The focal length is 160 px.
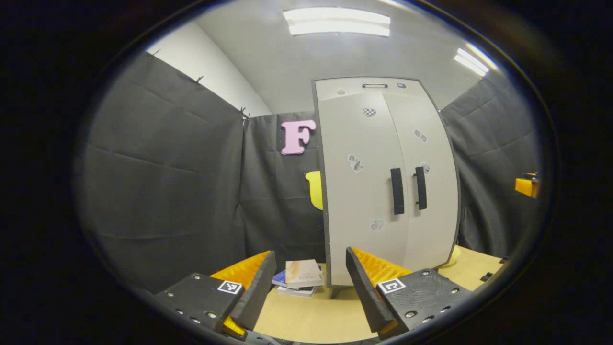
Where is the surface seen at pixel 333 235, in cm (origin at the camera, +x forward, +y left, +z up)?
(41.1, -7.9, -20.0)

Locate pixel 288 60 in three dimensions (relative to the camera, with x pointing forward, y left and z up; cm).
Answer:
(160.8, 25.7, 185.7)

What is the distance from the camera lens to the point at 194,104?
2.500ft

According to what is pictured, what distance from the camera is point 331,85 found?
0.518 metres

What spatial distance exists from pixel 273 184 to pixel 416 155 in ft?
3.217

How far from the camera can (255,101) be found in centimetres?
222.6

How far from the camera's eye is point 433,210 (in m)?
0.338

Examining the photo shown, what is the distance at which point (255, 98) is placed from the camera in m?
2.215

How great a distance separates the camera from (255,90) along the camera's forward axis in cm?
227.1

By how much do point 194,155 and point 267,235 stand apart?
0.821 m

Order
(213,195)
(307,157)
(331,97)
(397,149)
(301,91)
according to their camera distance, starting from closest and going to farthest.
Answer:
(397,149)
(331,97)
(213,195)
(307,157)
(301,91)

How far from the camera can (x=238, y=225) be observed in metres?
1.016

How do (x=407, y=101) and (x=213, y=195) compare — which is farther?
(x=213, y=195)

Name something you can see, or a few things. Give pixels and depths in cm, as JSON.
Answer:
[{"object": "shoe cabinet", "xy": [388, 182], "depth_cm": 39.3}]

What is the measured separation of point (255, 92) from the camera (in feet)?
7.270

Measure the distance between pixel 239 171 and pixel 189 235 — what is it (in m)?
0.690

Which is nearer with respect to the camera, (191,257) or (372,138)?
(372,138)

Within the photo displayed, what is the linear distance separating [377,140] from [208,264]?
1163mm
